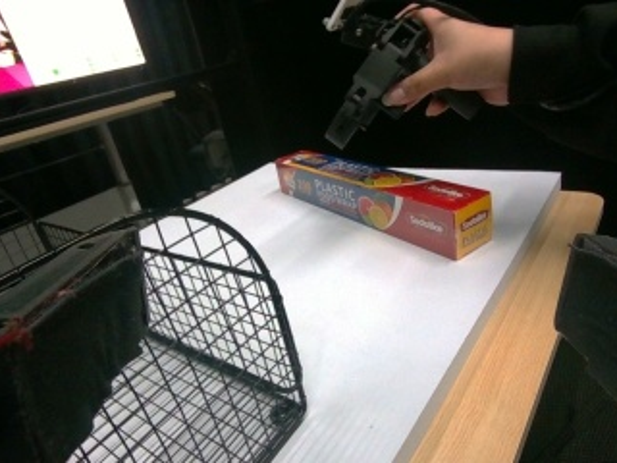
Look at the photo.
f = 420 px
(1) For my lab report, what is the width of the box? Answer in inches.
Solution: 2.8 in.
